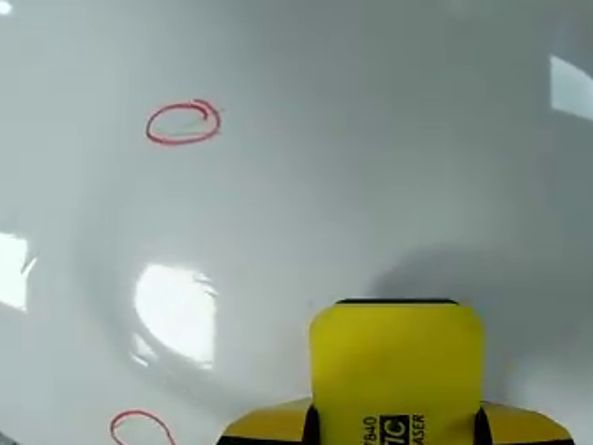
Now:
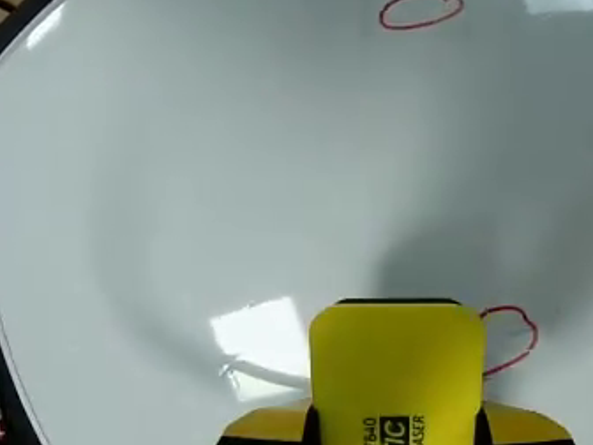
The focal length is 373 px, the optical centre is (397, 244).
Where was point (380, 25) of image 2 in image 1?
[142, 133]
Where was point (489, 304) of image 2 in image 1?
[143, 408]
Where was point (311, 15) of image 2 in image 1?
[110, 101]
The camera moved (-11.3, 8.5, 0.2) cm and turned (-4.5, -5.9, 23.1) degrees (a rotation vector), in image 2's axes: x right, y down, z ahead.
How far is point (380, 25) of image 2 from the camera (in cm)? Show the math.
Same point in image 1: (142, 133)
Lens distortion: too large to triangulate
Depth by eye: about 15.0 cm
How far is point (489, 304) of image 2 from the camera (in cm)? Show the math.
Same point in image 1: (143, 408)
Lens distortion: too large to triangulate
Depth by eye: about 15.9 cm
